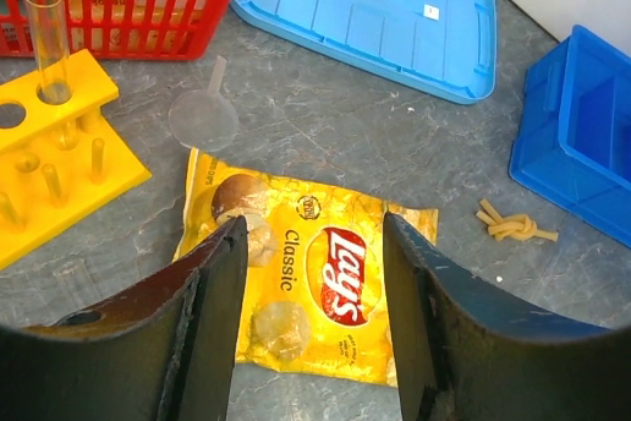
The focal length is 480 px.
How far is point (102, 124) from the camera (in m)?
0.40
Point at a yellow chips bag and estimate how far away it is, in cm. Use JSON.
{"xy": [314, 305], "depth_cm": 39.2}
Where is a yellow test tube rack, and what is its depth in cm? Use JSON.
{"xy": [1, 196], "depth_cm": 28.8}
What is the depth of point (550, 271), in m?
0.52
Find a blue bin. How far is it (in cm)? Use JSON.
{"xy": [597, 125], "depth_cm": 58.3}
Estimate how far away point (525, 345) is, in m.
0.05
